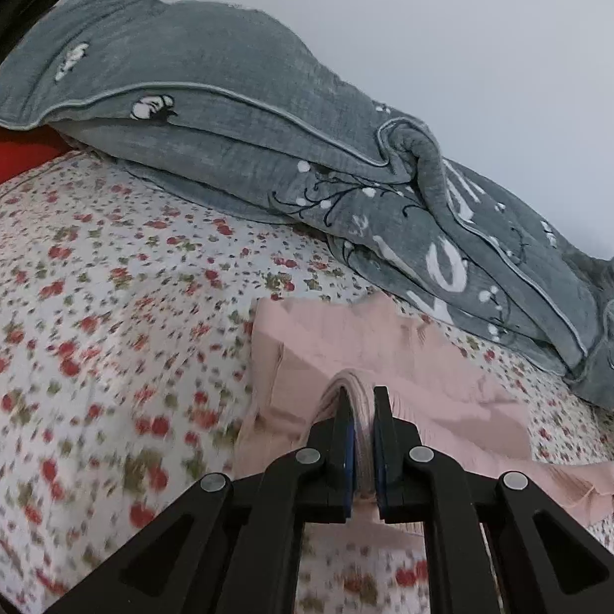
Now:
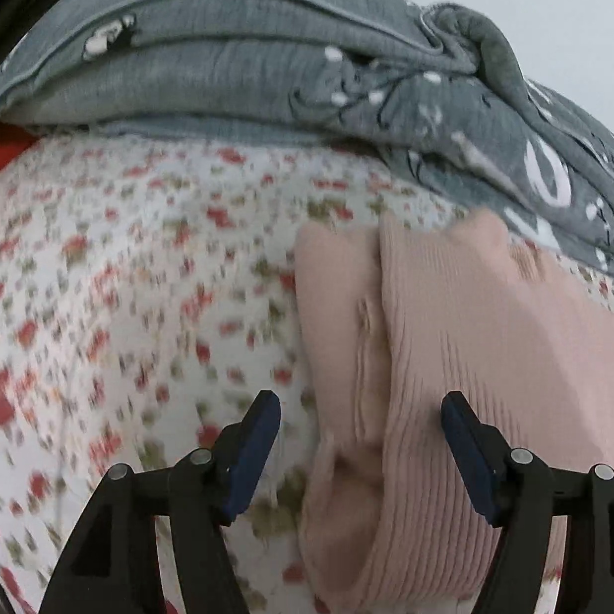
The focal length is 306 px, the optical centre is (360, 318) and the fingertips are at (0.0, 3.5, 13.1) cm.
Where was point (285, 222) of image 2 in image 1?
[251, 287]
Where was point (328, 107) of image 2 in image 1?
[293, 205]
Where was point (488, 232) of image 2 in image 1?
[381, 309]
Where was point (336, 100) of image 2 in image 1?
[299, 202]
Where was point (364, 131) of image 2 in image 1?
[315, 224]
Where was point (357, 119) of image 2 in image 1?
[311, 217]
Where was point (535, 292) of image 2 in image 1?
[413, 354]
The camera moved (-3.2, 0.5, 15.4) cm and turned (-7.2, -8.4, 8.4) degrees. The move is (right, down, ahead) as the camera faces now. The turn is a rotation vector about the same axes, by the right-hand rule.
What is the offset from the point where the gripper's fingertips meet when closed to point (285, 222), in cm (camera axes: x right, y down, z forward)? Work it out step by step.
In image 1: (251, 287)
Lens distortion: too large to triangulate
Depth ≈ 21.7 cm
Right of the camera ≈ -5.6 cm
Down from the camera ≈ -7.2 cm
Offset = (right, down, depth) − fingertips = (-5.6, -7.2, 21.7) − (0.0, 3.5, 13.1) = (-5.6, -10.7, 8.6) cm
Would closing now pinch that exact spot? no
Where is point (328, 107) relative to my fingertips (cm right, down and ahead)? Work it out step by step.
In image 1: (293, 205)
Lens distortion: too large to triangulate
Depth ≈ 24.6 cm
Right of the camera ≈ -3.1 cm
Down from the camera ≈ -20.6 cm
Offset = (right, down, depth) − fingertips = (-3.1, -20.6, 24.6) − (0.0, 3.5, 13.1) = (-3.1, -24.1, 11.5) cm
Would closing now pinch that exact spot? no
